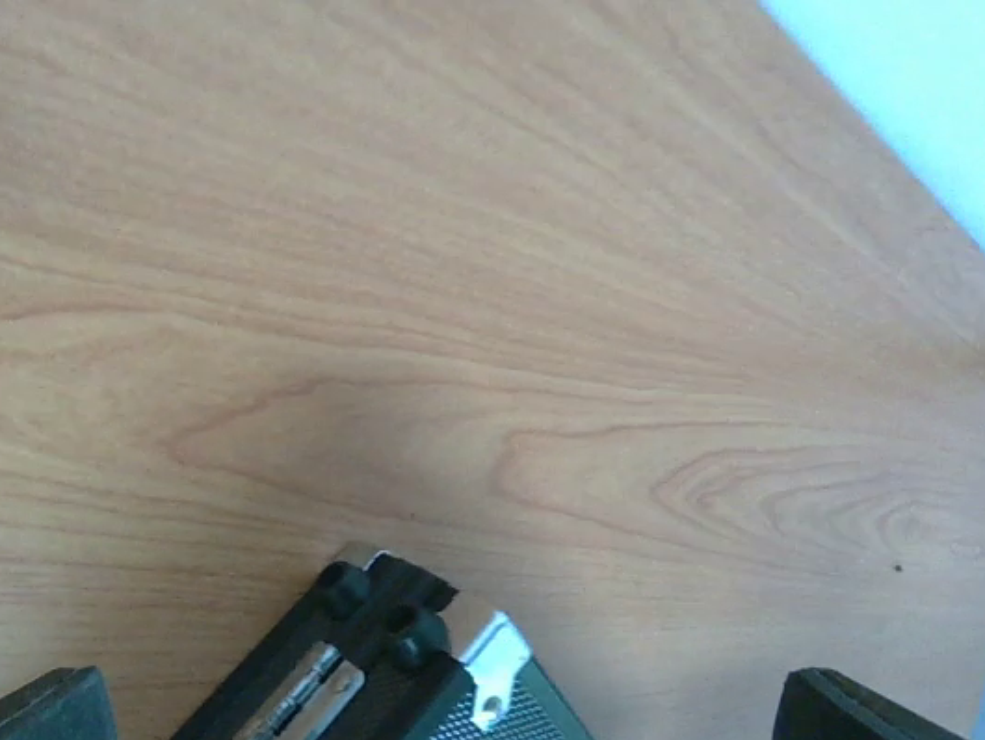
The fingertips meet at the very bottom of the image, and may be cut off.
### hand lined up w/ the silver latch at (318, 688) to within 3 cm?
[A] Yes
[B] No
B

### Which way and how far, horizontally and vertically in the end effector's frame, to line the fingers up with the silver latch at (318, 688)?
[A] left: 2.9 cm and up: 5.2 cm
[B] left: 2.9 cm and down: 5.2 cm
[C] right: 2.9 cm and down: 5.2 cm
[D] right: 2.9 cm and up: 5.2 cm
B

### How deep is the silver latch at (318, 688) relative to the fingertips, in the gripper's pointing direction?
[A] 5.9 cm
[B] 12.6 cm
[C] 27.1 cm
A

